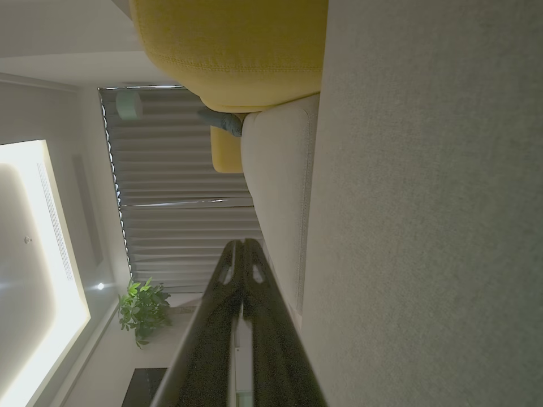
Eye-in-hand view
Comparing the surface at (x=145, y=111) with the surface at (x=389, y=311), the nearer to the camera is the surface at (x=389, y=311).
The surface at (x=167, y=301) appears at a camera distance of 366 cm.
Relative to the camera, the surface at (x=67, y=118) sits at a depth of 305 cm.
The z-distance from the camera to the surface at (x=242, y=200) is 399 cm.
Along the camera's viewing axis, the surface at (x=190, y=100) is 351 cm out.
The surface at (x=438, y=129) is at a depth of 17 cm.
